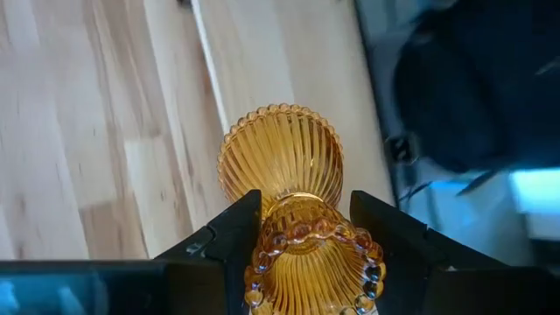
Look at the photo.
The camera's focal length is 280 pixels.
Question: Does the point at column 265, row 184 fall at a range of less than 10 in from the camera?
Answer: yes

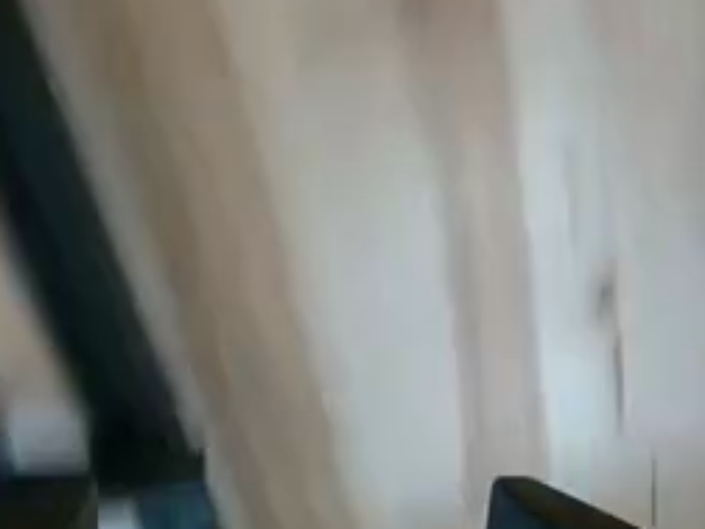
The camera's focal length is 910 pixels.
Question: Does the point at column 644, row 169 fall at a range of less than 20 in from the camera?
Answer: yes

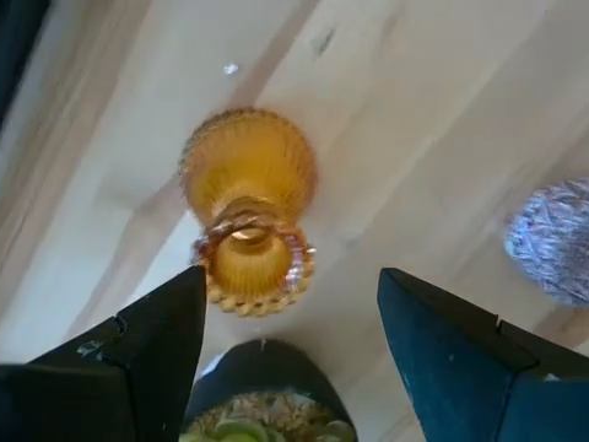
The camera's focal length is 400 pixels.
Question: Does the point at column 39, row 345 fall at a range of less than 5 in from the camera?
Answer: no

